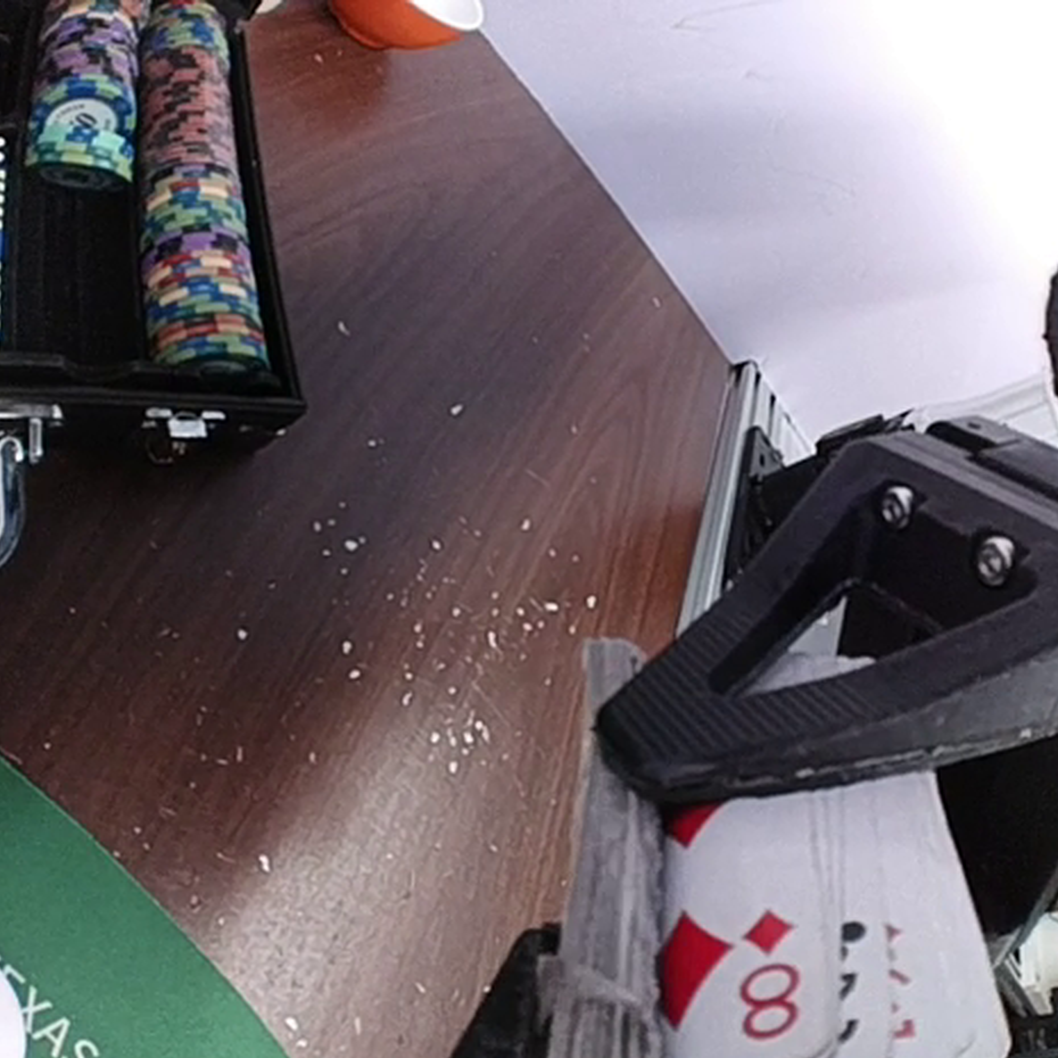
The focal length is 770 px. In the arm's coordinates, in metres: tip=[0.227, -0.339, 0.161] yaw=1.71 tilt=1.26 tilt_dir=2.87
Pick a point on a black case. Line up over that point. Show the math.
Black case: pixel (53, 274)
Spot straight below the gripper: (204, 959)
Gap right in the image: about -0.126 m
Gap up in the image: about 0.174 m
Image right, in the arm's axes = (cos(yaw), sin(yaw)) = (cos(1.71), sin(1.71)) = (-0.139, 0.990)
Image up, in the arm's axes = (-sin(yaw), cos(yaw)) = (-0.990, -0.139)
Move = gap right * image right + gap up * image up = -0.126 * (-0.139, 0.990) + 0.174 * (-0.990, -0.139) = (-0.155, -0.149) m
Target = tip + move = (0.227, -0.339) + (-0.155, -0.149) = (0.072, -0.488) m
Length of the move = sqrt((-0.155)^2 + (-0.149)^2) = 0.215 m
Lined up before moving (within 0.02 m)? 0.215 >= 0.02, so no
